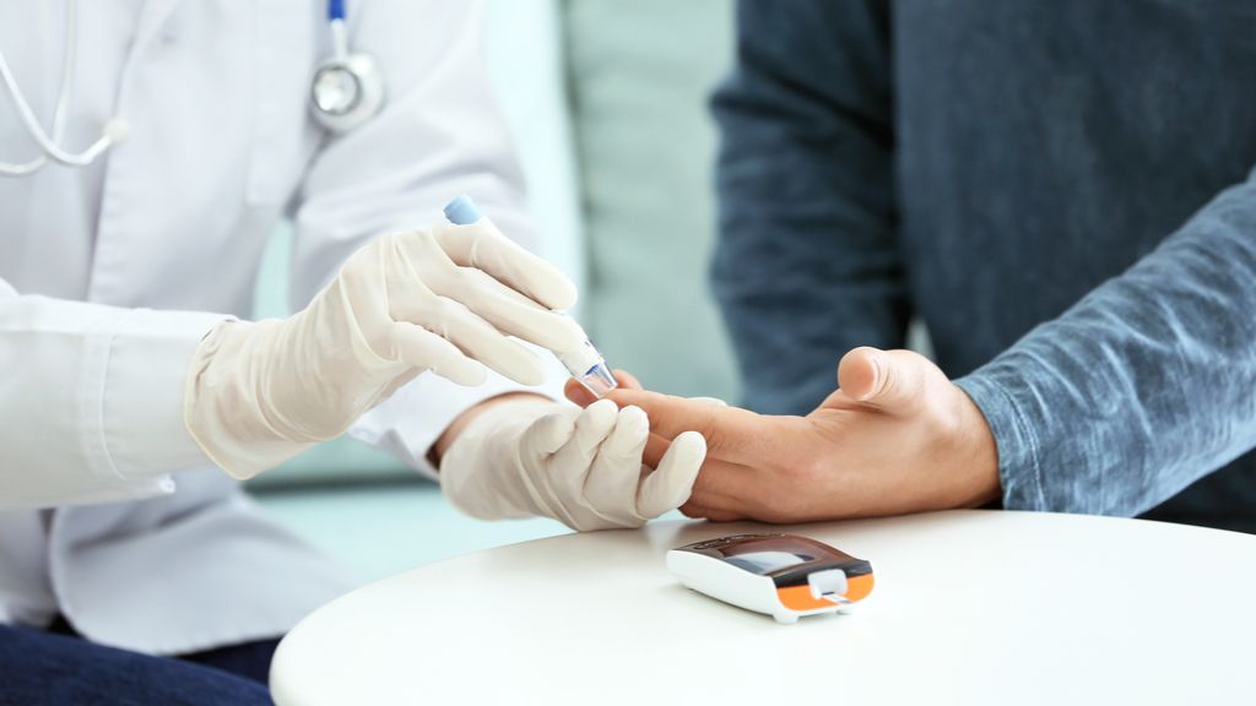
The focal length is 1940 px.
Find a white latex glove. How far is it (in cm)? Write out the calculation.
Location: (373, 341)
Endpoints: (185, 419), (555, 269)
Apparent span = sqrt((555 - 185)^2 + (419 - 269)^2) = 399 px
Physical span ≈ 18.3 cm
Distance from the camera = focal length * physical span / apparent span = 1940 * 18.3 / 399 = 89.0 cm
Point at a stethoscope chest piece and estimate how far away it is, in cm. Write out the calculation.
Location: (347, 92)
Endpoints: (321, 124), (373, 56)
Apparent span = sqrt((373 - 321)^2 + (124 - 56)^2) = 86 px
Physical span ≈ 5.1 cm
Distance from the camera = focal length * physical span / apparent span = 1940 * 5.1 / 86 = 115.0 cm
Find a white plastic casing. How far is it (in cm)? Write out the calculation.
Location: (735, 586)
Endpoints: (667, 559), (840, 611)
Apparent span = sqrt((840 - 667)^2 + (611 - 559)^2) = 181 px
Physical span ≈ 7.4 cm
Distance from the camera = focal length * physical span / apparent span = 1940 * 7.4 / 181 = 79.3 cm
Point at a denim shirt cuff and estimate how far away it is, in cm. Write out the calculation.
Location: (1010, 443)
Endpoints: (980, 370), (1037, 509)
Apparent span = sqrt((1037 - 980)^2 + (509 - 370)^2) = 150 px
Physical span ≈ 7.2 cm
Distance from the camera = focal length * physical span / apparent span = 1940 * 7.2 / 150 = 93.1 cm
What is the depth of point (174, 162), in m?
1.106
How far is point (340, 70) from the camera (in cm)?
114.8
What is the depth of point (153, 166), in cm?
109.8
